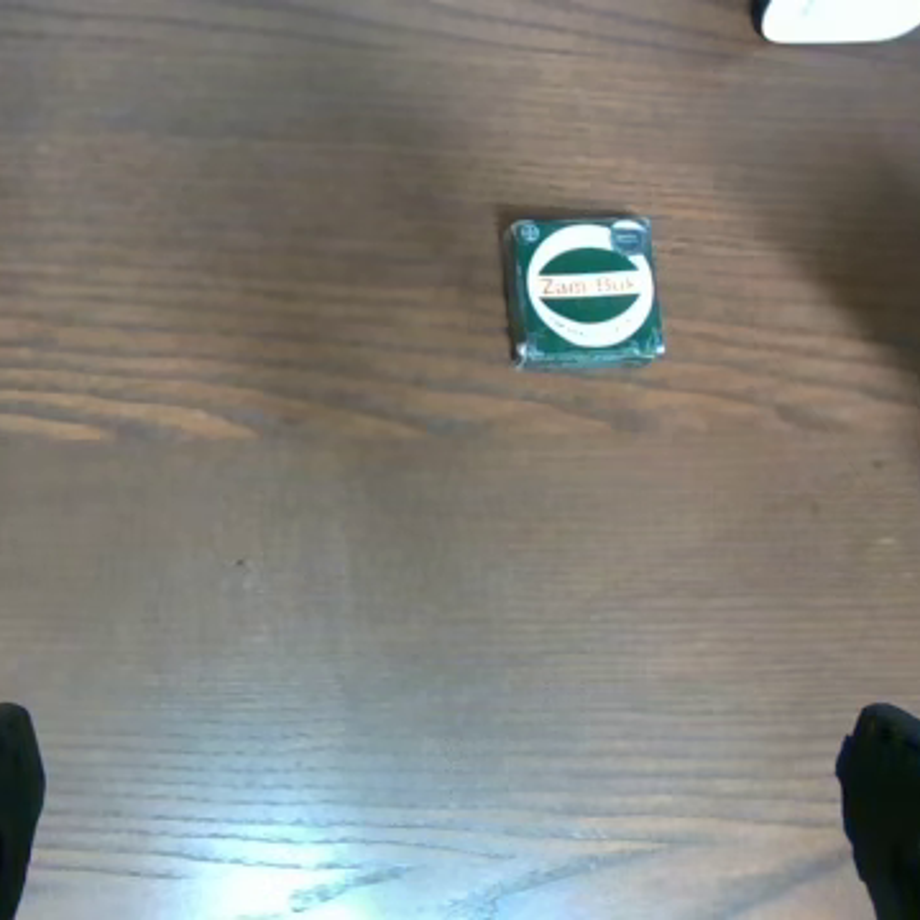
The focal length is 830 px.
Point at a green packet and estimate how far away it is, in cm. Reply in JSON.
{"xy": [583, 297], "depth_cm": 36.1}
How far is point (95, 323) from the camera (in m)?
0.365
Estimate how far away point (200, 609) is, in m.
0.350
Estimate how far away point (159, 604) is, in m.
0.349
